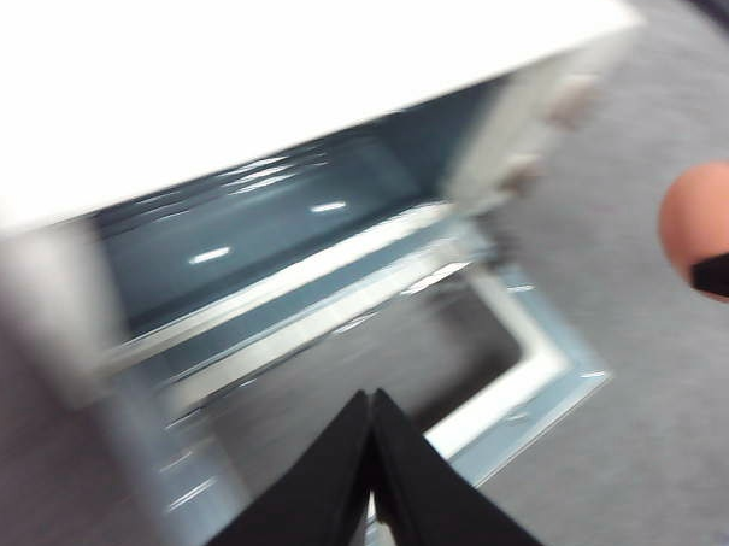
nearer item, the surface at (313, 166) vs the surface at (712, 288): The surface at (712, 288)
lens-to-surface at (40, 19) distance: 207mm
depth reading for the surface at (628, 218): 550mm
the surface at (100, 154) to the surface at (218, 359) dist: 210mm
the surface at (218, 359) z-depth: 369mm
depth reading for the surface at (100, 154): 184mm
